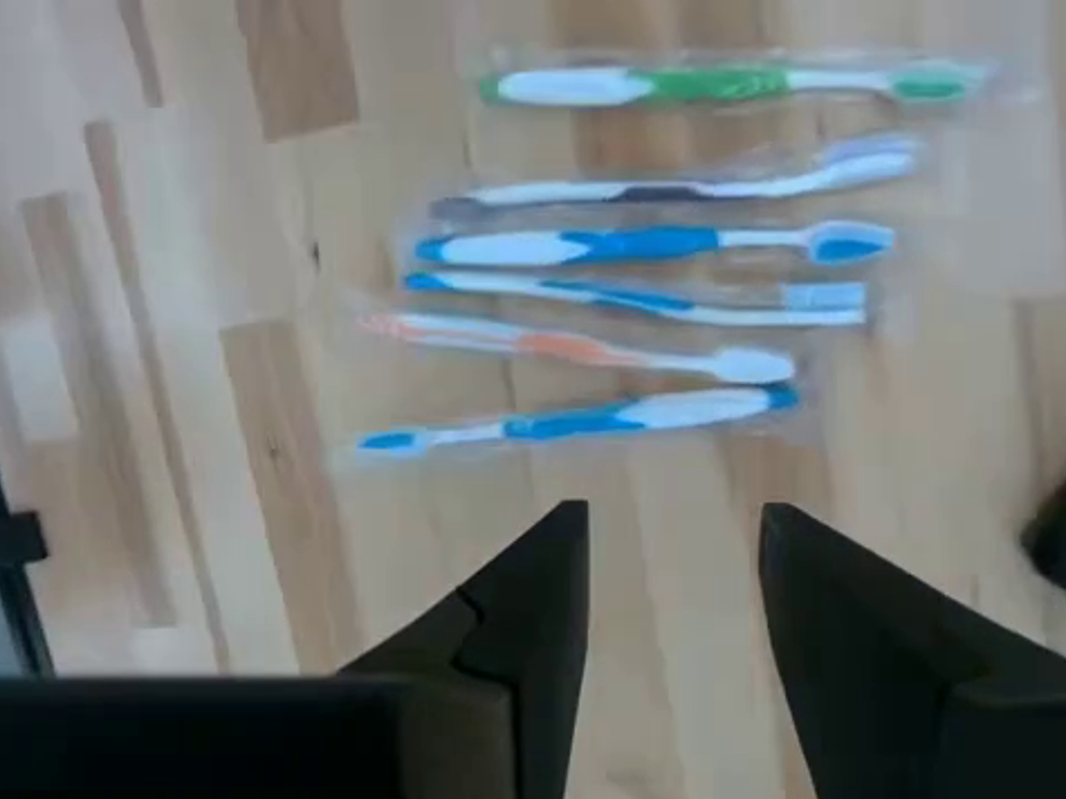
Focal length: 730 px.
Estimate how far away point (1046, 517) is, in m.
0.28
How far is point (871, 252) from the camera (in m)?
0.28
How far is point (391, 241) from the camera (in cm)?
31.0
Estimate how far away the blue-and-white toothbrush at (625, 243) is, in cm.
28.7
